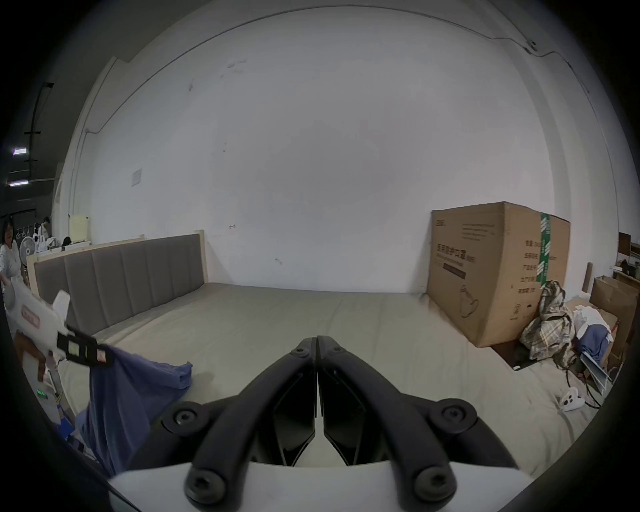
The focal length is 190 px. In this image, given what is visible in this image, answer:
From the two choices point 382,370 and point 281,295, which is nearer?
point 382,370

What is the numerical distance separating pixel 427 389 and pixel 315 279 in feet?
2.840

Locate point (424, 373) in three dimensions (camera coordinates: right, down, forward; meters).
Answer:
(0.288, 0.324, 0.407)

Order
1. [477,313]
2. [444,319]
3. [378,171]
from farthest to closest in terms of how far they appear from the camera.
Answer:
[378,171] > [444,319] > [477,313]

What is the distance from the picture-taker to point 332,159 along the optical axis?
100.4cm

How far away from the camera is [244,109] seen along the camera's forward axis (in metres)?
1.014

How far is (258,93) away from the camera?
98.0cm

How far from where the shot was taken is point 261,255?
3.824ft

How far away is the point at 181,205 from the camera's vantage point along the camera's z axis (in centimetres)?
119.9

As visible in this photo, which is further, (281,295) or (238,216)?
(238,216)

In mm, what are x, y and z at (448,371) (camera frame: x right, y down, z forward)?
(363, 327, 393)

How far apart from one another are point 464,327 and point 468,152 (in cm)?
104.1

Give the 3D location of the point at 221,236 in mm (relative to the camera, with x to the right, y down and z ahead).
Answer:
(-678, -136, 1191)

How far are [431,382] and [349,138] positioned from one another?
118.9 cm

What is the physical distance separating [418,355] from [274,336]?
489mm

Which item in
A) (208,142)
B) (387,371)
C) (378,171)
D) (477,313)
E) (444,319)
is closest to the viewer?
(387,371)

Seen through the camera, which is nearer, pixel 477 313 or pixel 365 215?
pixel 477 313

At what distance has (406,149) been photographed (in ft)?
3.023

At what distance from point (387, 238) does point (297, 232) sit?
1.719 ft

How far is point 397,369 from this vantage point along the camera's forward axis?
444 millimetres

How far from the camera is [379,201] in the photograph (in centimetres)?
100.6

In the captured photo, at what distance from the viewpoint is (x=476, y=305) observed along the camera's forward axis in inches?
20.53

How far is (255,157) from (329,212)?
1.980 feet
